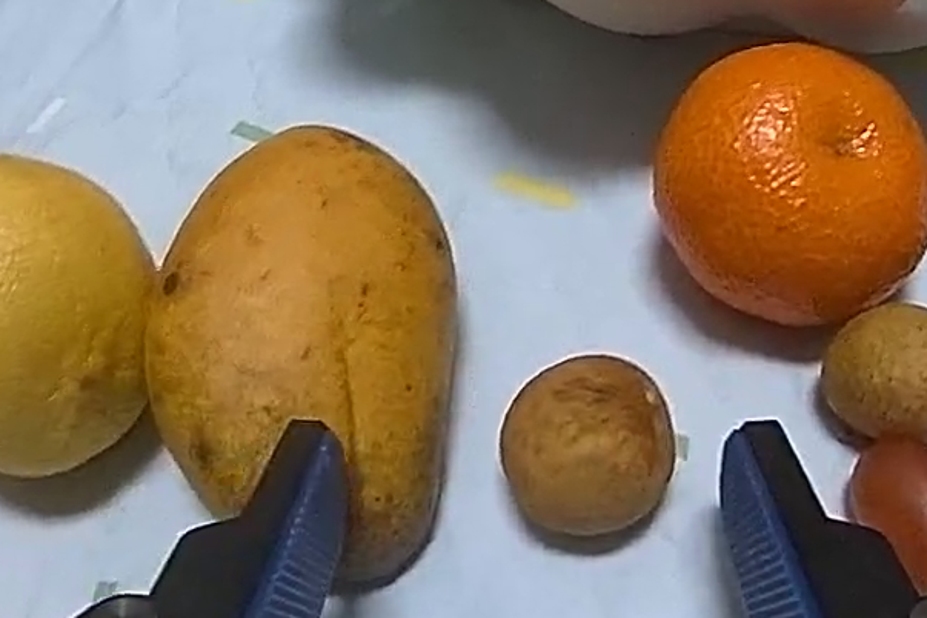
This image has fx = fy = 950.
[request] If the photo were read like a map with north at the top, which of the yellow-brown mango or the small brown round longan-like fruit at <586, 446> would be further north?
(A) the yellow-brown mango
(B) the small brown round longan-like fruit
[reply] A
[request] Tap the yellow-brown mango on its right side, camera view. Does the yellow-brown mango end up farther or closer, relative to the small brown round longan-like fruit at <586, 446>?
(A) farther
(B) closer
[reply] A
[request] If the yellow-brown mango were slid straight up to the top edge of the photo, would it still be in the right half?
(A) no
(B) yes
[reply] A
